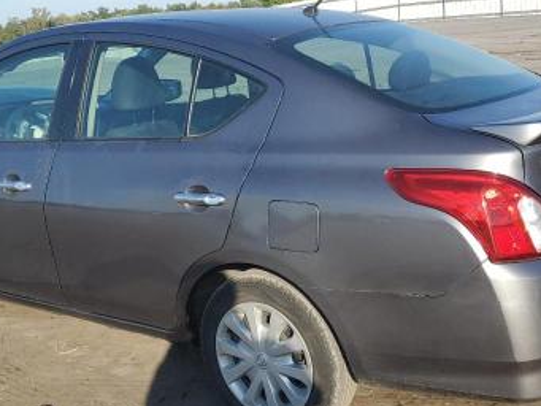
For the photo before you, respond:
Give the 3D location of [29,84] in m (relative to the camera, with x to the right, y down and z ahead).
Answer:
(-1.25, -0.61, 4.19)

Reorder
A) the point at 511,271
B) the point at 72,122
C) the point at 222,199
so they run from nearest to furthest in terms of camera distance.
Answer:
the point at 511,271
the point at 222,199
the point at 72,122

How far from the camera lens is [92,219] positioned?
3604 millimetres

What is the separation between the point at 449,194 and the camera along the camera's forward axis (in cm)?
271

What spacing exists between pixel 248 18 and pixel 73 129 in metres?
0.96

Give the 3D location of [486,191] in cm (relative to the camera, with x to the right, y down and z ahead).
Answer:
(69, -4, 267)

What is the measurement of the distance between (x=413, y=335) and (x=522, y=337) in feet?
1.19

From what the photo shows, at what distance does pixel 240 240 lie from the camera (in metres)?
3.09

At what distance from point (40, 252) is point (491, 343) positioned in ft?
7.18

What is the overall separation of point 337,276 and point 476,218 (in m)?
0.54

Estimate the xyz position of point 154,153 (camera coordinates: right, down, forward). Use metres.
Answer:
(-0.49, -0.21, 3.44)

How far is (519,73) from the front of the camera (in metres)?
3.74

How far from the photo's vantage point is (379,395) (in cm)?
365

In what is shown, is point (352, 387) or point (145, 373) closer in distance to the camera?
point (352, 387)

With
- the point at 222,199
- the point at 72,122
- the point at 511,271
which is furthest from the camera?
the point at 72,122

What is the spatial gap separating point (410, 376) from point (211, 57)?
1498 mm

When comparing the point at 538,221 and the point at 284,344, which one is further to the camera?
the point at 284,344

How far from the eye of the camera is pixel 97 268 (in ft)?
12.1

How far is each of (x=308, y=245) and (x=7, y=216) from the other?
69.6 inches

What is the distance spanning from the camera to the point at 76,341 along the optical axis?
176 inches

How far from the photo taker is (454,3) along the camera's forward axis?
36634 mm

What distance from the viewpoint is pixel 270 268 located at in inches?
121

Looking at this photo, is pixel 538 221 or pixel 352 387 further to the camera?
pixel 352 387
